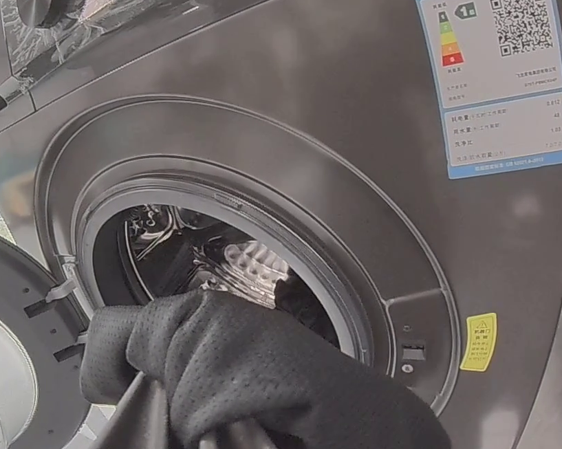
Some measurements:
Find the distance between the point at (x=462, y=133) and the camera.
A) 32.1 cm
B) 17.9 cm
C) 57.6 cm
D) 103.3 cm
B
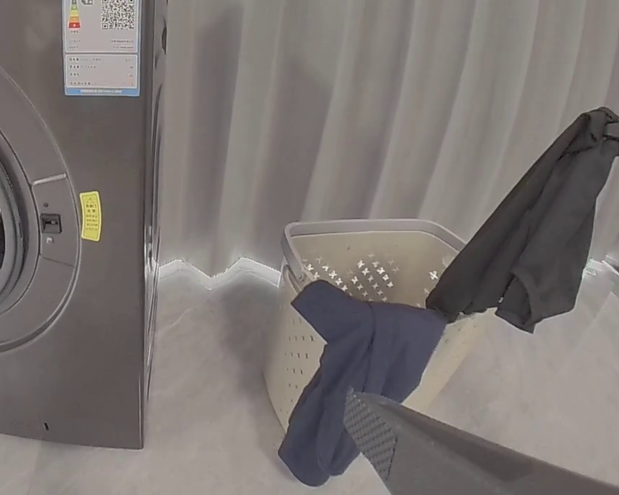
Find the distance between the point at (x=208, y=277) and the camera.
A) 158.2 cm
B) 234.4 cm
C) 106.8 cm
C
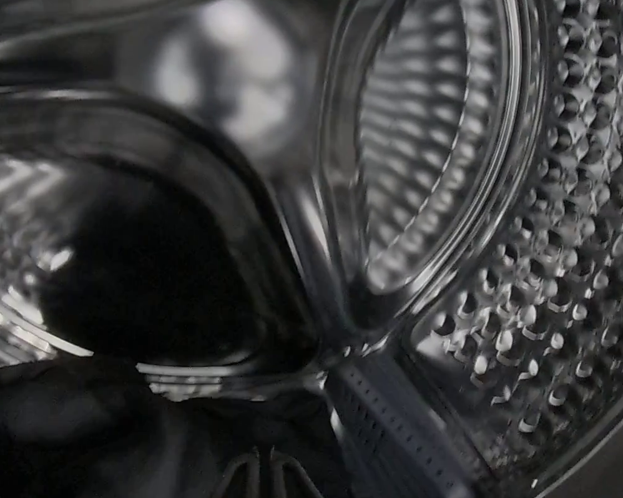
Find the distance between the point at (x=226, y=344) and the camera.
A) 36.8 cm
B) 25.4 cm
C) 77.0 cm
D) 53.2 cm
B
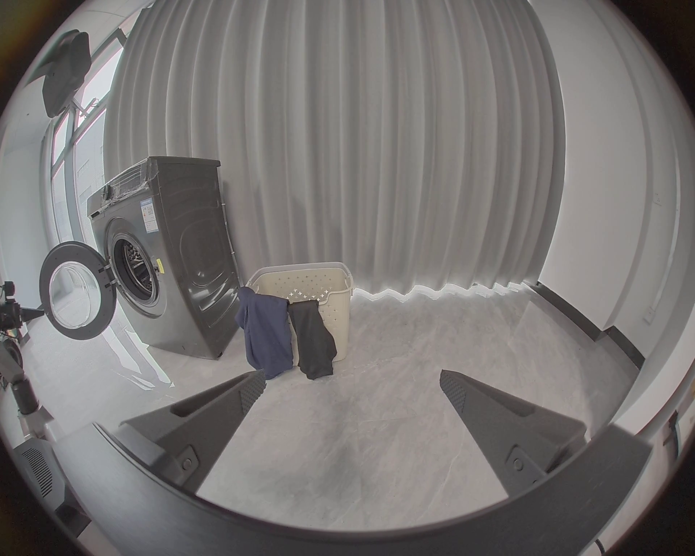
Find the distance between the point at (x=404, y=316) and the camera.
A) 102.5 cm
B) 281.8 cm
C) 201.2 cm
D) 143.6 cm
A
